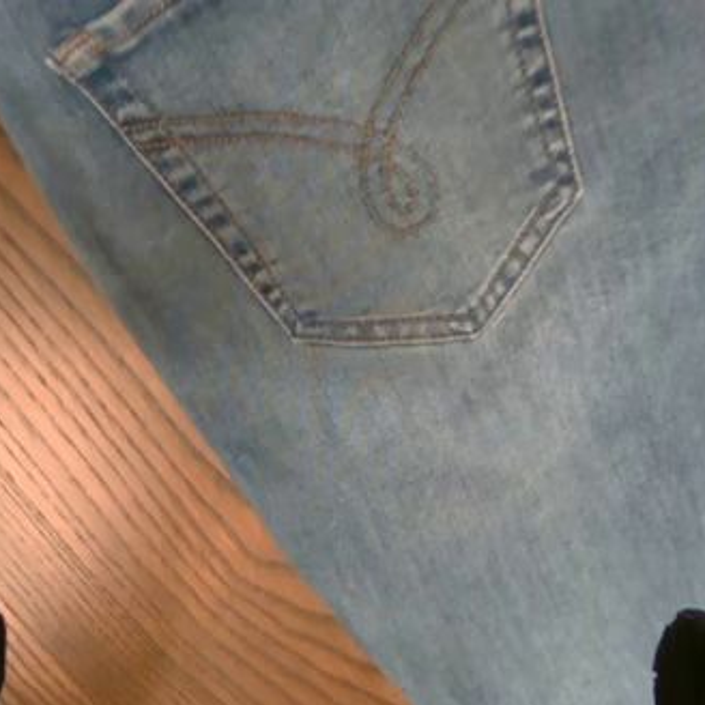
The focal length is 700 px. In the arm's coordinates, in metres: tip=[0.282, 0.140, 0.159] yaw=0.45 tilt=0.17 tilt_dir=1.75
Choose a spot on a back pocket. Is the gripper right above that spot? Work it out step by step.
Back pocket: at (344, 125)
Where the gripper would land: (313, 344)
Error right in the image ~ 0.010 m
Error up in the image ~ 0.076 m
Image right, in the arm's axes = (cos(yaw), sin(yaw)) = (cos(0.45), sin(0.45)) = (0.900, 0.435)
Image up, in the arm's axes = (-sin(yaw), cos(yaw)) = (-0.435, 0.900)
Move = error right * image right + error up * image up = 0.010 * (0.900, 0.435) + 0.076 * (-0.435, 0.900) = (-0.024, 0.073) m
Goal = tip + move = (0.282, 0.140) + (-0.024, 0.073) = (0.258, 0.213) m
Length of the move = sqrt((-0.024)**2 + 0.073**2) = 0.077 m
Lined up (within 0.02 m)? 0.077 >= 0.02, so no
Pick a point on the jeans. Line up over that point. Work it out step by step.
Jeans: at (540, 353)
Where the gripper would land: (313, 344)
Error right in the image ~ 0.085 m
Error up in the image ~ -0.003 m
Image right, in the arm's axes = (cos(yaw), sin(yaw)) = (cos(0.45), sin(0.45)) = (0.900, 0.435)
Image up, in the arm's axes = (-sin(yaw), cos(yaw)) = (-0.435, 0.900)
Move = error right * image right + error up * image up = 0.085 * (0.900, 0.435) + (-0.003) * (-0.435, 0.900) = (0.078, 0.034) m
Goal = tip + move = (0.282, 0.140) + (0.078, 0.034) = (0.360, 0.174) m
Length of the move = sqrt(0.078**2 + 0.034**2) = 0.085 m
Lined up to begin with (within 0.02 m)? 0.085 >= 0.02, so no
